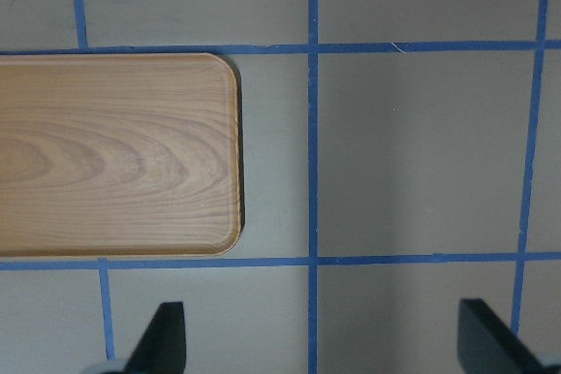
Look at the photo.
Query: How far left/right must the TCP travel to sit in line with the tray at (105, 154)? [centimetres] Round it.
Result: 21 cm to the left
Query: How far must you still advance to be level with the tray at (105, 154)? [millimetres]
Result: 336 mm
